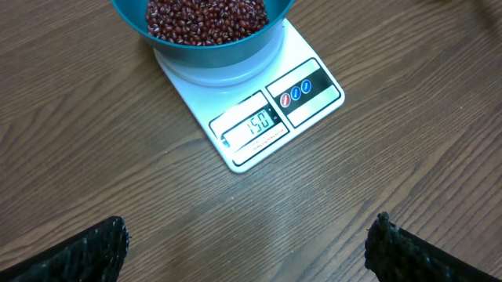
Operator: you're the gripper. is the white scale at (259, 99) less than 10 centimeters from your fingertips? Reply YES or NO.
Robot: NO
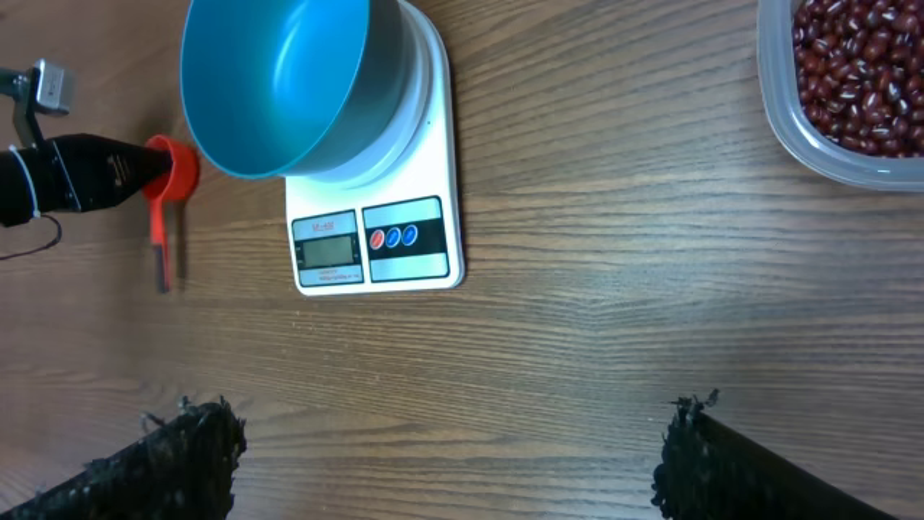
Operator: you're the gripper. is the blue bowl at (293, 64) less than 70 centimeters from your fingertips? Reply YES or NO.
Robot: YES
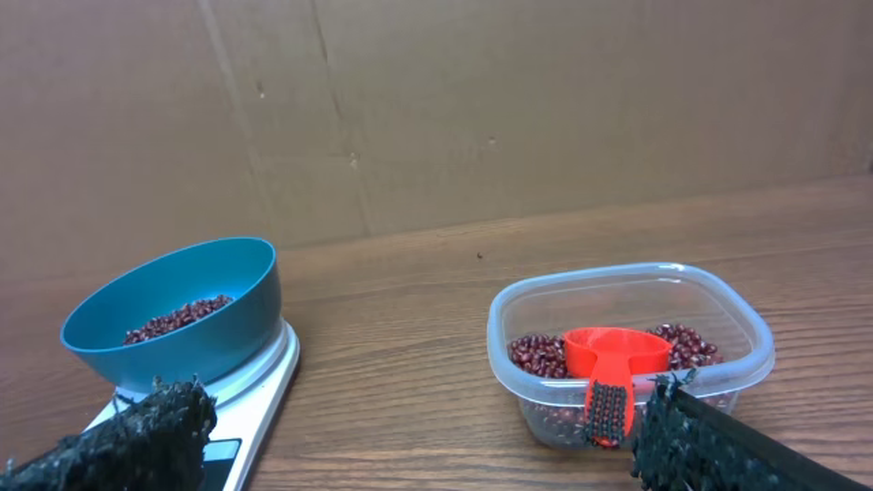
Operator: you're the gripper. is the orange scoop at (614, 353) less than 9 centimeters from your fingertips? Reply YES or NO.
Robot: NO
